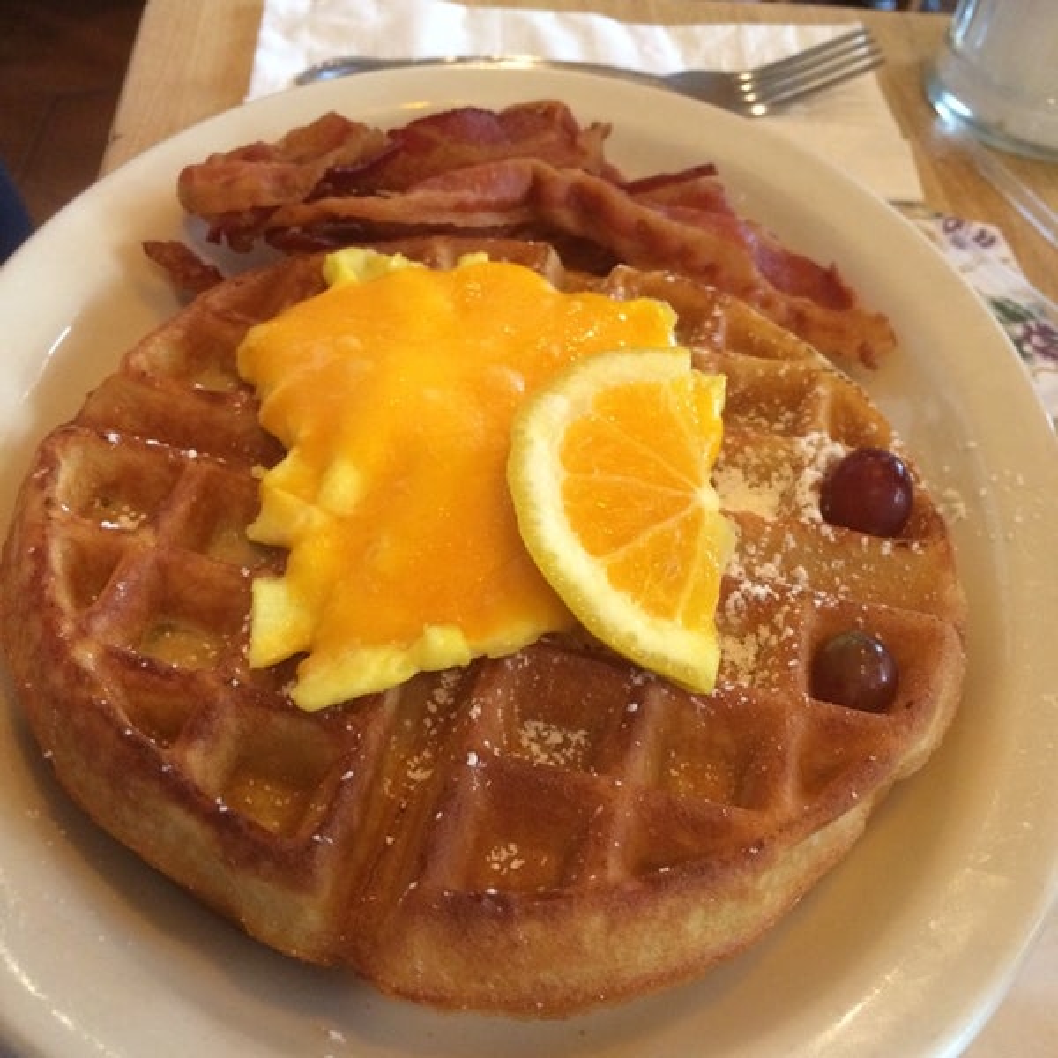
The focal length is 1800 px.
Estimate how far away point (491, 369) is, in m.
0.364
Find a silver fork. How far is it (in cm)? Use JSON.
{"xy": [702, 87], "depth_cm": 53.0}
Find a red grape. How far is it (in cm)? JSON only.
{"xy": [868, 492], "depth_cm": 37.3}
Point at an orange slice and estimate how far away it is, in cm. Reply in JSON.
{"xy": [628, 505], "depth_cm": 34.1}
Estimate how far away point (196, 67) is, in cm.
52.2
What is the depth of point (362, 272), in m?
0.402
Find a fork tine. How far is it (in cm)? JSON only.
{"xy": [813, 57], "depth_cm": 53.9}
